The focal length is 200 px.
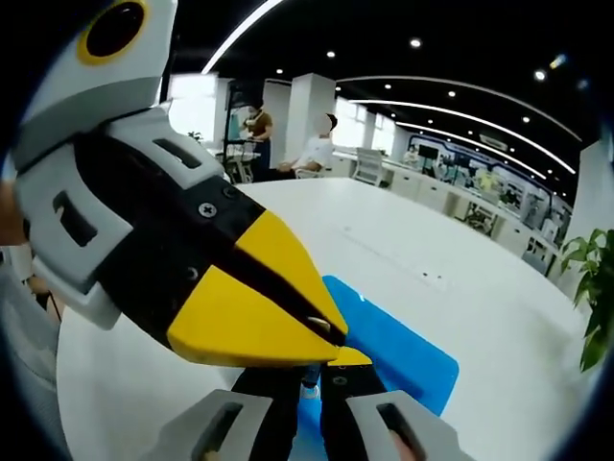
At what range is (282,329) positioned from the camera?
49 millimetres

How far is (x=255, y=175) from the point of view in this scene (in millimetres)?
2293

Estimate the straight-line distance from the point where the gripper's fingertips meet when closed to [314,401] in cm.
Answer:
7.2

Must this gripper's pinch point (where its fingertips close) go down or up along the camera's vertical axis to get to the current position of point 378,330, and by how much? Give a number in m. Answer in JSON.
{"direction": "down", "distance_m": 0.023}

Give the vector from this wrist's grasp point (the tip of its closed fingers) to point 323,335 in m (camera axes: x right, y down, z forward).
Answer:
(0.001, -0.032, -0.064)

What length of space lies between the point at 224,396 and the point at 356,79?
15.126ft

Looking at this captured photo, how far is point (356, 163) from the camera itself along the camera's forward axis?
2758 mm

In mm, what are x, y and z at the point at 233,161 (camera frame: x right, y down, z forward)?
(-813, -877, 1936)

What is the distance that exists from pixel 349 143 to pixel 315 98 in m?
1.953

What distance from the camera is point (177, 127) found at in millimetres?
2880

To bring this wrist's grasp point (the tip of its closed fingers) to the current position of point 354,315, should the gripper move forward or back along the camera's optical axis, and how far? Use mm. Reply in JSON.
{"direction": "forward", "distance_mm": 71}

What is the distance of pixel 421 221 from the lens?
596 mm

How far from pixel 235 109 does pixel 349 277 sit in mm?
2005

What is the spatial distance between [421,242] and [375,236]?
0.129 m

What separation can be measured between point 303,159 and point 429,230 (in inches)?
68.96

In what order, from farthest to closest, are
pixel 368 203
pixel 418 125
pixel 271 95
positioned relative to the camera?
pixel 418 125 → pixel 271 95 → pixel 368 203

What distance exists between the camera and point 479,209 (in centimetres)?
282.5

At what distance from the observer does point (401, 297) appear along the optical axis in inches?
10.71

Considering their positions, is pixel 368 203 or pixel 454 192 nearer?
pixel 368 203

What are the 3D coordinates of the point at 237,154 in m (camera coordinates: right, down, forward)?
(-0.773, -0.960, 1.924)

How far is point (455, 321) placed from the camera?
229 mm

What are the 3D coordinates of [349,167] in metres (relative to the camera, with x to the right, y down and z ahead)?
(0.592, -1.131, 2.819)

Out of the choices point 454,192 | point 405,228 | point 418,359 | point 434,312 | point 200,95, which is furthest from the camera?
point 200,95

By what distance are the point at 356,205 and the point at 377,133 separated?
18.322ft

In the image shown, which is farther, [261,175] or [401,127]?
[401,127]

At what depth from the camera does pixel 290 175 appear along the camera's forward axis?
2.063 meters

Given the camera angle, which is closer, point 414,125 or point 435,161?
point 435,161
